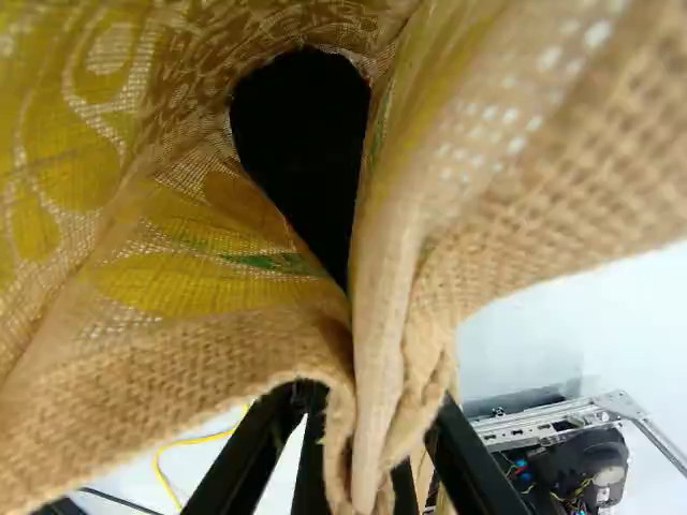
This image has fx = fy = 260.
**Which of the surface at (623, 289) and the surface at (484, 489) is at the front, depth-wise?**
The surface at (484, 489).

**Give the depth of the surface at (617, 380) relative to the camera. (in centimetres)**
Approximately 53.5 cm.

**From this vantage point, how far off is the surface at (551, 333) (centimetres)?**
Approximately 49.5 cm.

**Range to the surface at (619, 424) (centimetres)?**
Approximately 45.4 cm.

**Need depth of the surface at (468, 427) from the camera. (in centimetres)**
Approximately 10.2 cm.

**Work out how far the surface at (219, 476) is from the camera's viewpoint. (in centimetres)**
Approximately 8.5 cm.

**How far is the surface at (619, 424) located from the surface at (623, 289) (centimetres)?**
Approximately 24.7 cm.

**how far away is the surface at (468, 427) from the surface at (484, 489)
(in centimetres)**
Approximately 2.3 cm.

